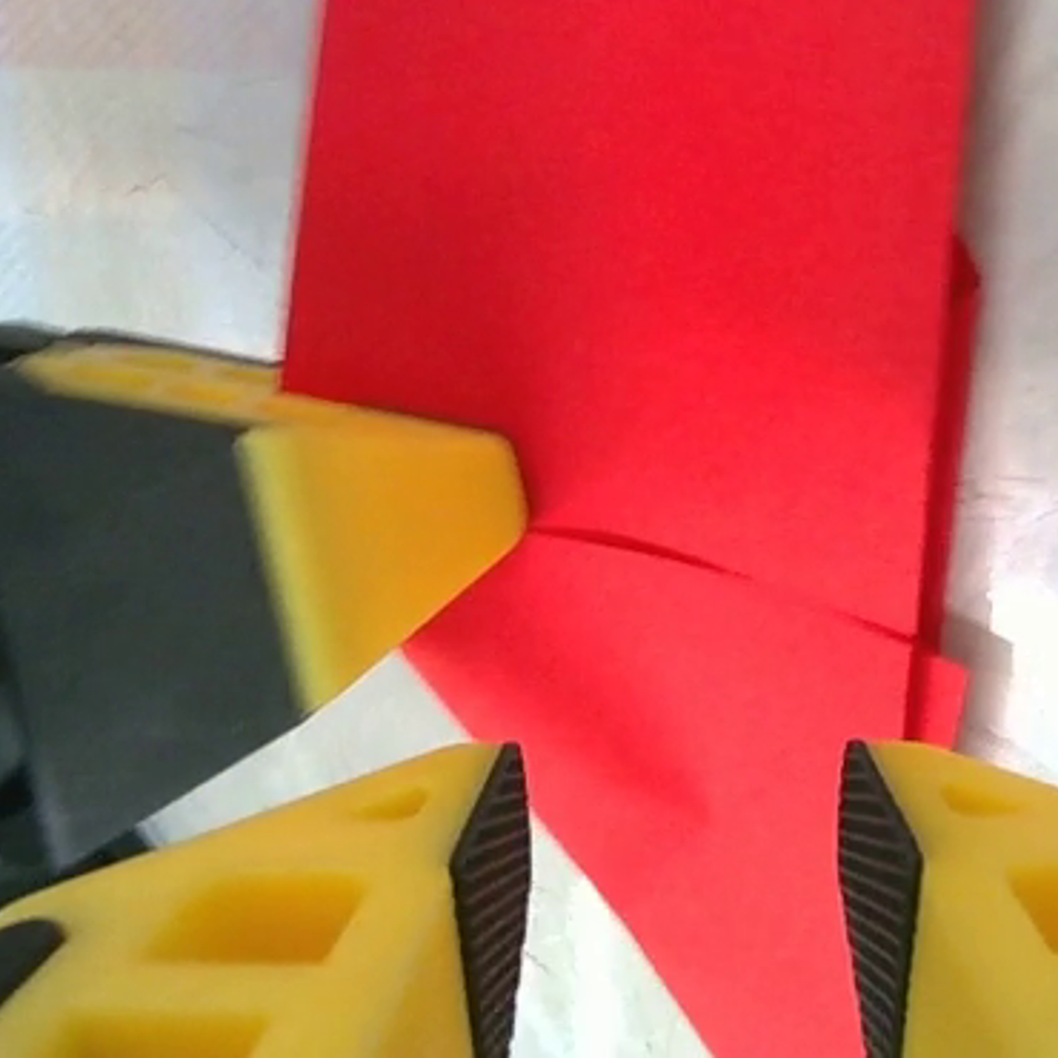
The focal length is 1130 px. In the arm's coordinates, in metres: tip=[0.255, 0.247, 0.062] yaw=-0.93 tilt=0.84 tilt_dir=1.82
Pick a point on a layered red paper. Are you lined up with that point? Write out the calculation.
Layered red paper: pixel (650, 201)
Going straight down, the gripper lands at: (1023, 617)
Error right in the picture ≈ -0.048 m
Error up in the picture ≈ 0.048 m
Picture right, in the arm's axes = (cos(yaw), sin(yaw)) = (cos(-0.93), sin(-0.93)) = (0.598, -0.802)
Picture up, in the arm's axes = (-sin(yaw), cos(yaw)) = (0.802, 0.598)
Move = error right * picture right + error up * picture up = -0.048 * (0.598, -0.802) + 0.048 * (0.802, 0.598) = (0.010, 0.067) m
Goal = tip + move = (0.255, 0.247) + (0.010, 0.067) = (0.265, 0.314) m
Distance to move = sqrt(0.010^2 + 0.067^2) = 0.068 m
Lined up (within 0.02 m)? 0.068 >= 0.02, so no
